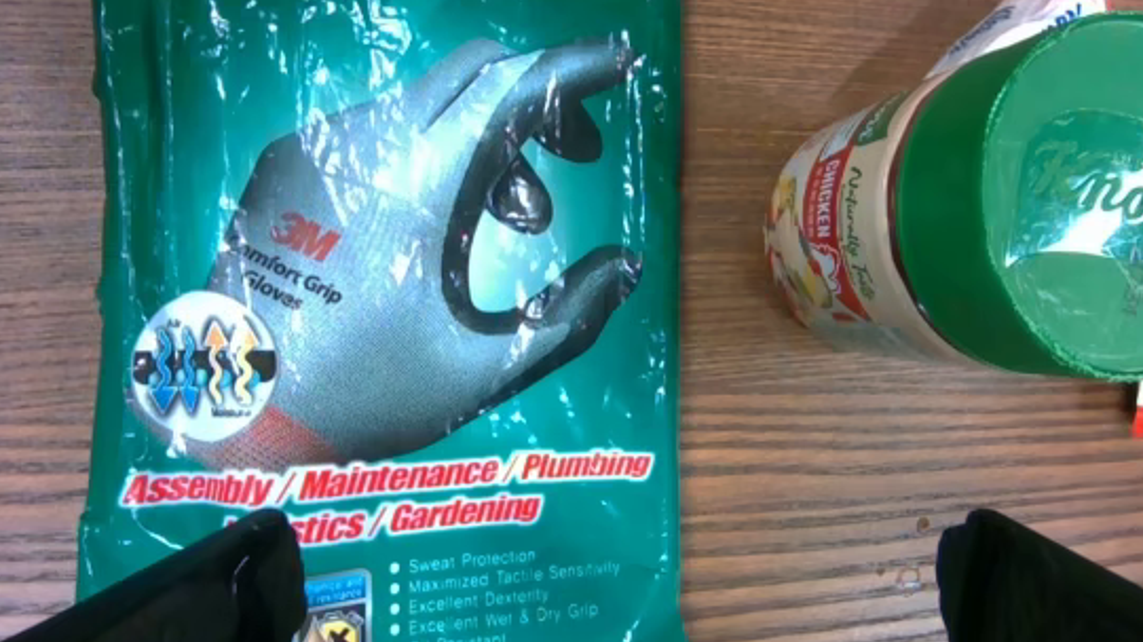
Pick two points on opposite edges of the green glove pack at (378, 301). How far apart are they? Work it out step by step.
Actual size ≈ 12.9 cm
Opposite edges: (102, 301), (677, 301)
Size in the image = 677 − 102 = 575 px
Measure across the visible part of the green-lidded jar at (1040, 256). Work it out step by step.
Actual size ≈ 5.9 cm
Opposite edges: (968, 66), (1085, 374)
Size in the image = √((1085 − 968)² + (374 − 66)²) = 329 px
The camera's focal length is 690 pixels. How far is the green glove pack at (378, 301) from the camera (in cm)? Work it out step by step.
Distance from the camera = focal length × actual size ÷ size in the image = 690 × 12.9 ÷ 575 = 15.5 cm
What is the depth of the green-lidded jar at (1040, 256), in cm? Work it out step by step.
Distance from the camera = focal length × actual size ÷ size in the image = 690 × 5.9 ÷ 329 = 12.4 cm
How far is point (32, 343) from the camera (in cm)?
15.3
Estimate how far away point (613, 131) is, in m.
0.168
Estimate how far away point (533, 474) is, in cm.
16.4
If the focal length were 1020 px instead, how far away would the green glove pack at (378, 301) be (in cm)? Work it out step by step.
Distance from the camera = focal length × actual size ÷ size in the image = 1020 × 12.9 ÷ 575 = 22.9 cm
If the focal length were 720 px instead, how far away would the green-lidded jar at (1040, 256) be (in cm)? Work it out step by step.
Distance from the camera = focal length × actual size ÷ size in the image = 720 × 5.9 ÷ 329 = 12.9 cm
